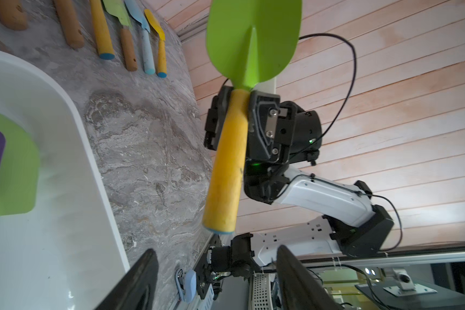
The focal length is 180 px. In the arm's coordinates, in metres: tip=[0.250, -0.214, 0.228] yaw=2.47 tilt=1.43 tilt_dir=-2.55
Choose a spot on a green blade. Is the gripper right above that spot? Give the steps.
Green blade: at (254, 33)
Going straight down, the gripper lands at: (0, 287)
Error right in the image ≈ -0.043 m, after correcting for the viewing angle (in raw pixels, the point is right of the landing spot)
Error up in the image ≈ 0.131 m
Image right, in the arm's axes = (cos(yaw), sin(yaw)) = (cos(2.47), sin(2.47)) = (-0.783, 0.622)
Image up, in the arm's axes = (-sin(yaw), cos(yaw)) = (-0.622, -0.783)
Move = error right * image right + error up * image up = -0.043 * (-0.783, 0.622) + 0.131 * (-0.622, -0.783) = (-0.048, -0.129) m
Target = tip + move = (0.250, -0.214) + (-0.048, -0.129) = (0.202, -0.343) m
Distance to move = sqrt((-0.048)^2 + (-0.129)^2) = 0.138 m
Lined up (within 0.02 m)? 0.138 >= 0.02, so no
